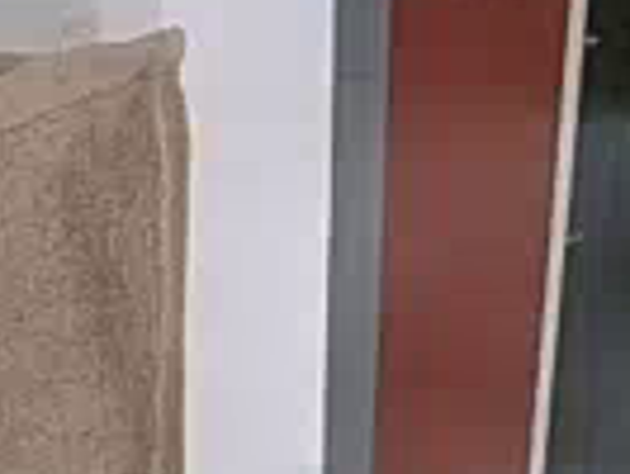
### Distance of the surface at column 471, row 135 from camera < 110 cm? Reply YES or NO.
NO

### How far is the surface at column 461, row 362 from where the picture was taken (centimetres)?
approximately 252 cm

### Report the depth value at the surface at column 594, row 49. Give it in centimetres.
approximately 292 cm

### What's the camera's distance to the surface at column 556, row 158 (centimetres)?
approximately 281 cm

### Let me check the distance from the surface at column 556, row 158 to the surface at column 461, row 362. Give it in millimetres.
approximately 628 mm

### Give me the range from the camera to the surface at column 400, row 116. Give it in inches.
approximately 83 in

